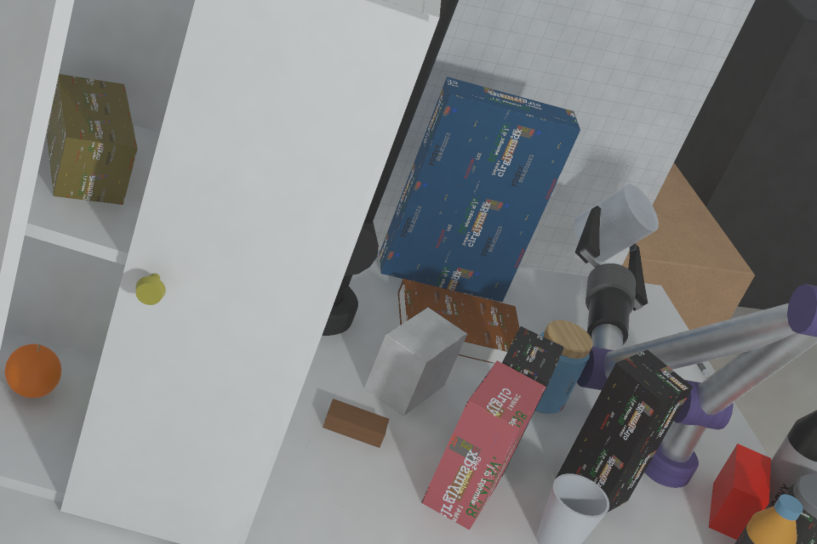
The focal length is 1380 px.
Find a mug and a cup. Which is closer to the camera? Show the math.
Mug: pixel (621, 221), depth ≈ 207.5 cm
Cup: pixel (572, 510), depth ≈ 159.0 cm
Compare the depths: 159.0 < 207.5
Closer to the camera: cup
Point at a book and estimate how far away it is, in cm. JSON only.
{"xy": [466, 314], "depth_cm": 195.2}
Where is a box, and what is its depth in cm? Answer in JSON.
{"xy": [90, 140], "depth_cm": 129.2}
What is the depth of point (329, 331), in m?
1.840
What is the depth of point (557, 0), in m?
2.037
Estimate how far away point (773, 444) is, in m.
3.410
